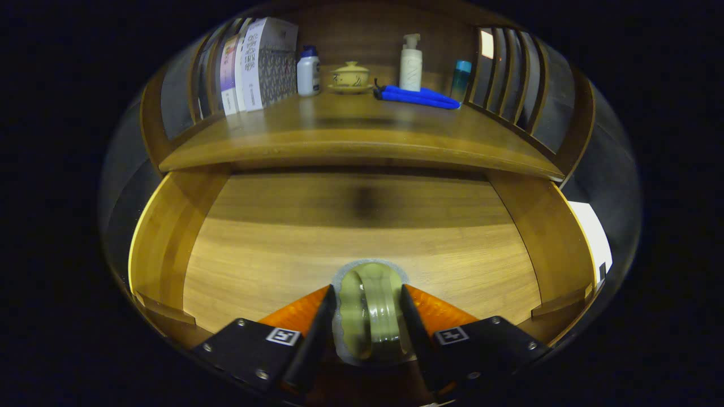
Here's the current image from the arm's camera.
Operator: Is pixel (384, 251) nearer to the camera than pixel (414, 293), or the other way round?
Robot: pixel (414, 293)
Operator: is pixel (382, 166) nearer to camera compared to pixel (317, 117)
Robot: No
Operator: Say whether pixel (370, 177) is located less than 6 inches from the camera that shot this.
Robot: No
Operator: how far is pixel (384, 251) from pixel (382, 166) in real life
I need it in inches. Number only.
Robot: 7
